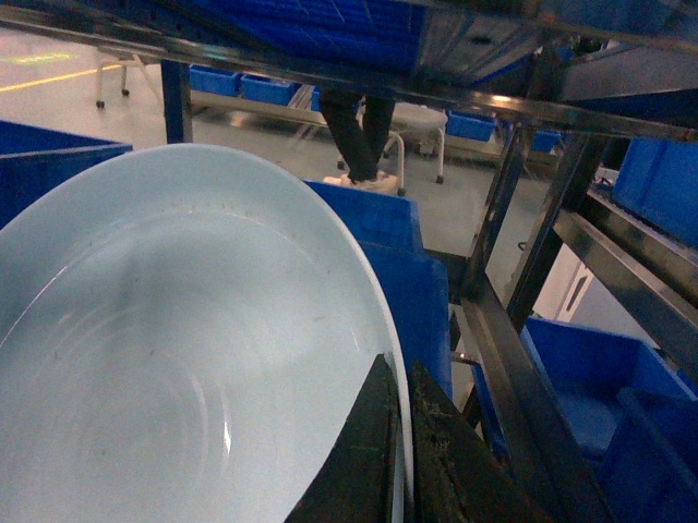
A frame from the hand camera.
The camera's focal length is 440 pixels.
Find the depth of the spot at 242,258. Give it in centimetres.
13.1 cm
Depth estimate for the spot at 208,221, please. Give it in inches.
5.4 in
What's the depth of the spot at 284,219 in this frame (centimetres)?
12.2 cm
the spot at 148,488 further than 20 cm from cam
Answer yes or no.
no
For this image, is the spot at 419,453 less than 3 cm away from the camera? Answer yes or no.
no
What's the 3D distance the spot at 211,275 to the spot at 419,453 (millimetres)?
86 mm
